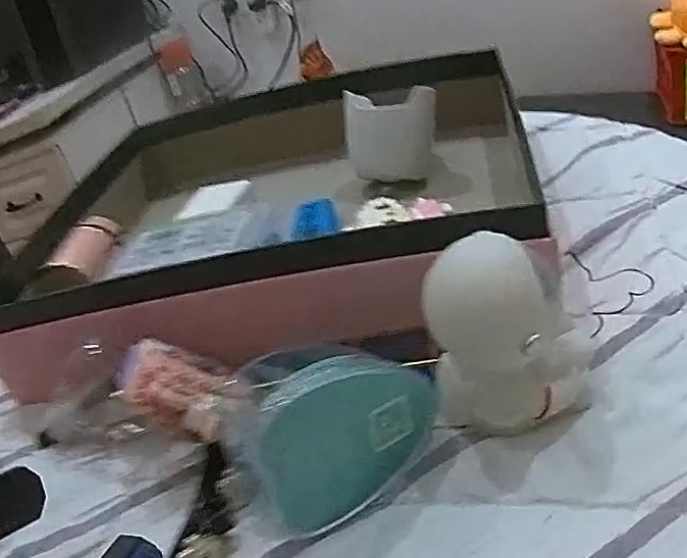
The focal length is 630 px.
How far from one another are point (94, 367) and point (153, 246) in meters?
0.073

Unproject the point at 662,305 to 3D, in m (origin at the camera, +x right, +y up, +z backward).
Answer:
(0.130, -0.008, -0.236)

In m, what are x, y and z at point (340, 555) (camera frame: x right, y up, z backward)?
(-0.002, -0.086, -0.184)

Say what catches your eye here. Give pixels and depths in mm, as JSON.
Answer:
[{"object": "figurine", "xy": [498, 332], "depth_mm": 181}]

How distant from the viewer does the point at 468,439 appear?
0.684 feet

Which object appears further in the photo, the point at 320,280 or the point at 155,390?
the point at 320,280

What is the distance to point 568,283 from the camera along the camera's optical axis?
26.5cm

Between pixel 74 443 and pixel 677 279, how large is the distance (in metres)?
0.281

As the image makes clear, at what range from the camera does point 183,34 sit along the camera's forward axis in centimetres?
147.7

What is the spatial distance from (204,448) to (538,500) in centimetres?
13.4

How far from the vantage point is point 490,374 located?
190 millimetres

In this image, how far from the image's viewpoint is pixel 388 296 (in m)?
0.240

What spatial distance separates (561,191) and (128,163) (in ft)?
1.019

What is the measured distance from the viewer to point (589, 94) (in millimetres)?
1284

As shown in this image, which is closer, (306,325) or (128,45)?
(306,325)

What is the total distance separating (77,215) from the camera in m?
0.387

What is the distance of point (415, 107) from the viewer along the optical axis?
351 mm

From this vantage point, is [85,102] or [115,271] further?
[85,102]
